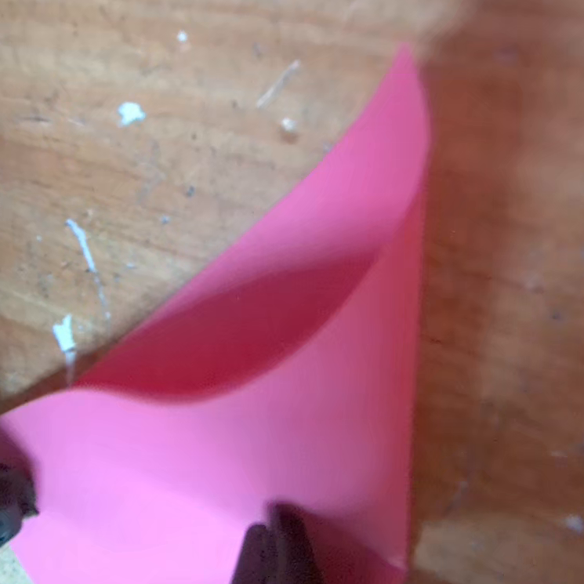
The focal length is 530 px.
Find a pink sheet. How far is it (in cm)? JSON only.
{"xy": [191, 491], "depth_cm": 10.0}
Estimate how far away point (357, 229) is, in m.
0.078
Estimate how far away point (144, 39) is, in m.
0.087
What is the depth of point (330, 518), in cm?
8.9
